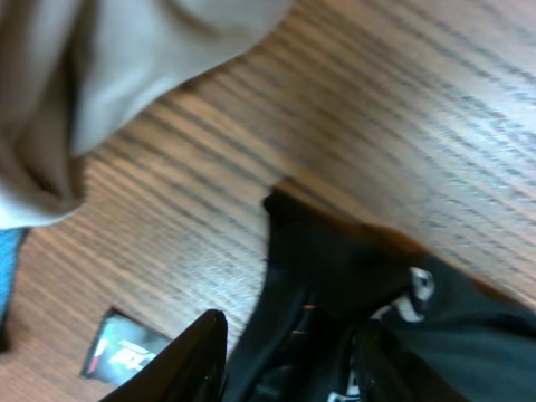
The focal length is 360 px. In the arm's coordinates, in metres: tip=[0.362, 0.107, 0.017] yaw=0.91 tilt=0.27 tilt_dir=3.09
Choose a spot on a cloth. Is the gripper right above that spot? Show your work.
Cloth: at (53, 66)
Going straight down, the gripper lands at: (301, 293)
Offset right in the picture ≈ -0.036 m
Offset up in the picture ≈ 0.063 m
Picture right, in the arm's axes = (cos(yaw), sin(yaw)) = (cos(0.91), sin(0.91)) = (0.614, 0.790)
Picture up, in the arm's axes = (-sin(yaw), cos(yaw)) = (-0.790, 0.614)
Move = offset right * picture right + offset up * picture up = -0.036 * (0.614, 0.790) + 0.063 * (-0.790, 0.614) = (-0.072, 0.010) m
Goal = tip + move = (0.362, 0.107) + (-0.072, 0.010) = (0.290, 0.117) m
Distance to move = sqrt((-0.072)^2 + 0.010^2) = 0.073 m
Lined up (within 0.02 m)? 0.073 >= 0.02, so no
